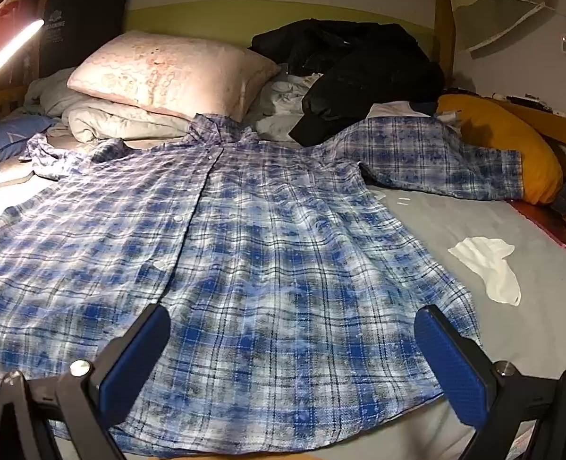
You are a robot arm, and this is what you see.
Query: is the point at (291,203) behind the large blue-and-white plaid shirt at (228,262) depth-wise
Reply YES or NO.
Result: YES
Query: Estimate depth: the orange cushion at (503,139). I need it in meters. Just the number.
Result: 0.511
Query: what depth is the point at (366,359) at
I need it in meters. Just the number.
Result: 0.180
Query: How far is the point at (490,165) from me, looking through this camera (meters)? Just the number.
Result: 0.495
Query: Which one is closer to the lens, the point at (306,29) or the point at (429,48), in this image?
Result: point at (306,29)
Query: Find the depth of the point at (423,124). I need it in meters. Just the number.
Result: 0.498
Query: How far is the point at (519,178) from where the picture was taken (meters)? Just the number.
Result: 0.461
